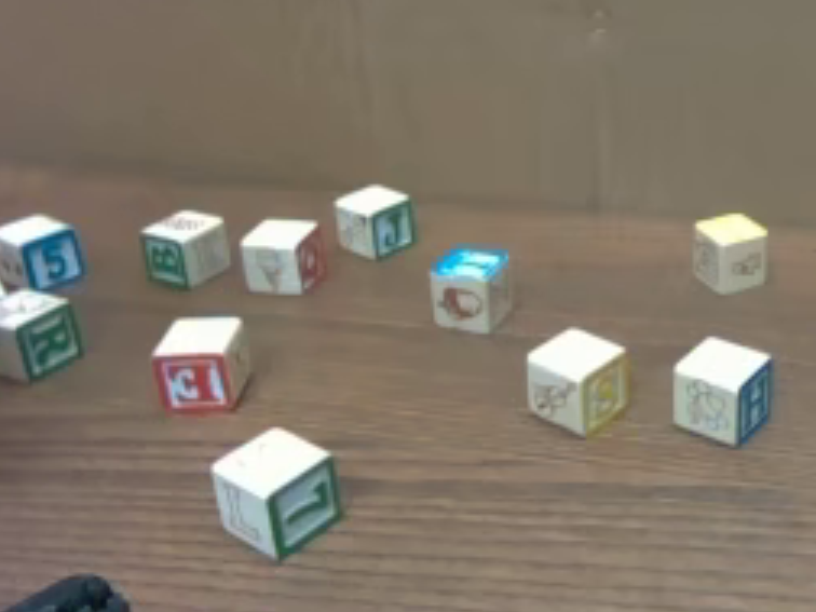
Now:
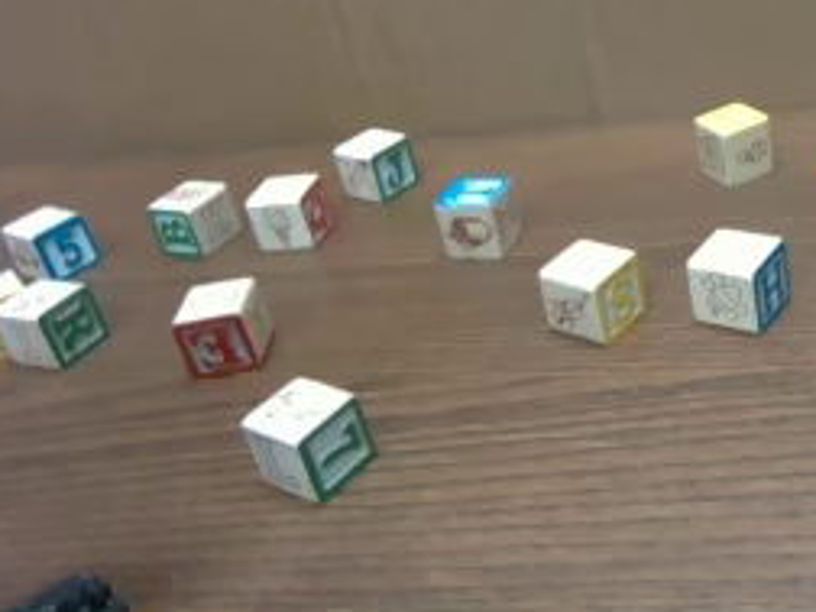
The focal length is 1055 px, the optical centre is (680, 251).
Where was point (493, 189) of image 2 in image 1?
[490, 264]
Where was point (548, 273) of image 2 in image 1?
[536, 357]
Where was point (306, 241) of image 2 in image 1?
[294, 287]
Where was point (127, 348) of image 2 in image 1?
[100, 370]
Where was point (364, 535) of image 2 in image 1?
[319, 599]
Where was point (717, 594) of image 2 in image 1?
out of view
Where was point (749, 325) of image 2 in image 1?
[727, 437]
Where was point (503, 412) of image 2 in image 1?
[473, 491]
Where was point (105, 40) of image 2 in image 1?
[124, 59]
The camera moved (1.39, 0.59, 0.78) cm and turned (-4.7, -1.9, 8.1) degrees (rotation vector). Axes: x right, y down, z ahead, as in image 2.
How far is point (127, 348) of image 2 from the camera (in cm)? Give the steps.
In image 1: (100, 370)
Lens distortion: small
With the camera's turn undone = (100, 370) rotated by (4.7, 1.9, -8.1) degrees = (165, 358)
Parallax in x = 165 − 127 = 38 px
Pixels from centre = 165 − 680 = -515 px
Depth = (focal length × move right − pixels from centre × move ahead) / parallax = (1055 × 1.39 − (-515) × 0.78) / 38 = (1466.45 − (-401.7)) / 38 = 1868.15 / 38 = 49.2 cm
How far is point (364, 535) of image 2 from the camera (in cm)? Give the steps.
In image 1: (319, 599)
Lens distortion: small
With the camera's turn undone = (319, 599) rotated by (4.7, 1.9, -8.1) degrees = (411, 546)
Parallax in x = 411 − 364 = 47 px
Pixels from centre = 411 − 680 = -269 px
Depth = (focal length × move right − pixels from centre × move ahead) / parallax = (1055 × 1.39 − (-269) × 0.78) / 47 = (1466.45 − (-209.82)) / 47 = 1676.27 / 47 = 35.7 cm
